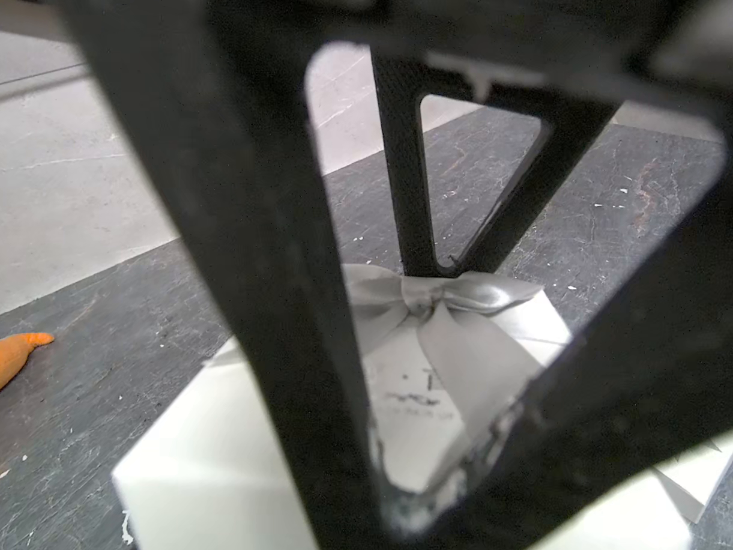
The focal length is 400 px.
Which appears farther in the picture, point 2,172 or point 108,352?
point 2,172

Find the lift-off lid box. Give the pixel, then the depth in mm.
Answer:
(212, 480), 57 mm

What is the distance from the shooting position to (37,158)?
51.9 cm

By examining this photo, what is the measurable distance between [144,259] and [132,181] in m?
0.104

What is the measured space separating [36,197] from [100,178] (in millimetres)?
73

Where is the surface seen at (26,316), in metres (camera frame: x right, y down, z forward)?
(-0.418, 0.047, 0.523)

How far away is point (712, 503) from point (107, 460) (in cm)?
41.0

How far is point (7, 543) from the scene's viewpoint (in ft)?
0.960

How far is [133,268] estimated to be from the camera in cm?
56.5

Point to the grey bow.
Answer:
[443, 300]

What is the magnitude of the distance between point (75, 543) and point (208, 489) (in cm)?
31.4

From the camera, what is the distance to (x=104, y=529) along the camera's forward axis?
0.286 metres

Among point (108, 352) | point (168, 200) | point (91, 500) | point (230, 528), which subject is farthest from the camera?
point (108, 352)

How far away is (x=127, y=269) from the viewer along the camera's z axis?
0.564 metres

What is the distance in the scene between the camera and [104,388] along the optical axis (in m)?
0.392

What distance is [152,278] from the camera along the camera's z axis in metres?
0.533

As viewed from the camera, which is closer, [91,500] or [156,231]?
[91,500]

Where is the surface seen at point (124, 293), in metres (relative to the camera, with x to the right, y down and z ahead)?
(-0.298, 0.021, 0.518)

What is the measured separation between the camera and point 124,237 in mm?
598
